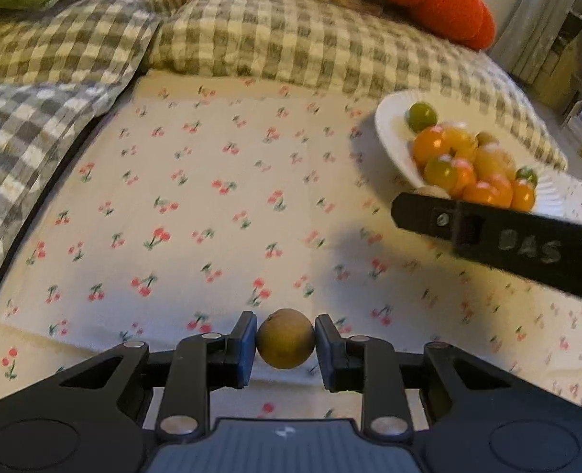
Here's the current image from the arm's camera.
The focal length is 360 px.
Which is farther away in this picture, the point at (61, 60) or the point at (67, 211)? The point at (61, 60)
Estimate the real-world distance between the point at (397, 104) and the point at (61, 60). About 33.7 centimeters
Please determine whether the point at (270, 232) is closer to the camera than the point at (397, 104). (yes/no) Yes
distance from camera to the point at (274, 306)? About 21.5 centimeters
Range to the point at (449, 388)? About 6.9 centimeters
Straight-line distance, the point at (270, 232) to the point at (288, 44)? About 22.6 centimeters
Tell me the distance from the viewpoint to the point at (288, 44). About 34.5 centimeters
Length of the straight line joining the point at (449, 388) and the point at (274, 306)? About 15.3 centimeters
